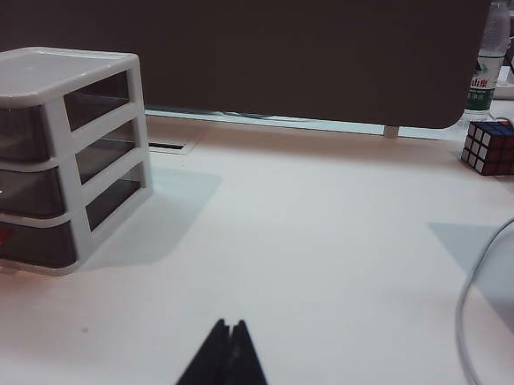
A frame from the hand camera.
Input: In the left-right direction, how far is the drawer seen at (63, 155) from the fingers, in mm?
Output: 159 mm left
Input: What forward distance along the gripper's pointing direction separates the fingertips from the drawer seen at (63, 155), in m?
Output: 0.22 m
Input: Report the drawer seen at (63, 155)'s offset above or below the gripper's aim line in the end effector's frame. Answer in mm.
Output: 68 mm down
